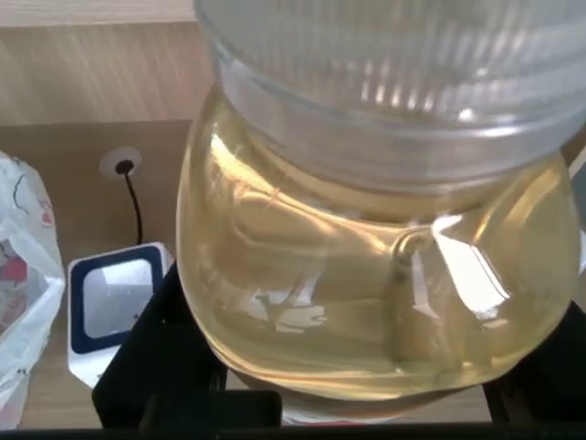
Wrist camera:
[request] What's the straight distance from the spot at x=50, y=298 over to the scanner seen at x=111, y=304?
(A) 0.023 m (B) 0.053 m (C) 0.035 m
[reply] (B) 0.053 m
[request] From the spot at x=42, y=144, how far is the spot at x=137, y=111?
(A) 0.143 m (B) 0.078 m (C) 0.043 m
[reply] (A) 0.143 m
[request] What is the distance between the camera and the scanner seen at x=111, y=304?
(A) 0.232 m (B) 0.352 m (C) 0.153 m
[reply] (B) 0.352 m
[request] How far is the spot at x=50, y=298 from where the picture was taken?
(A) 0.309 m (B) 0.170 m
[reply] (A) 0.309 m
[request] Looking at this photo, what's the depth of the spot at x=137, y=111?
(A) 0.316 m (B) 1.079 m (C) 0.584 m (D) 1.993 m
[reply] (C) 0.584 m
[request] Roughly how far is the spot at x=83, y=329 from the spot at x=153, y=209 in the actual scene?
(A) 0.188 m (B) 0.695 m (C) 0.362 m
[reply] (A) 0.188 m
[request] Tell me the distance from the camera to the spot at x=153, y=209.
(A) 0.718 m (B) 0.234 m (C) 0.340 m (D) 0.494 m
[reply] (D) 0.494 m
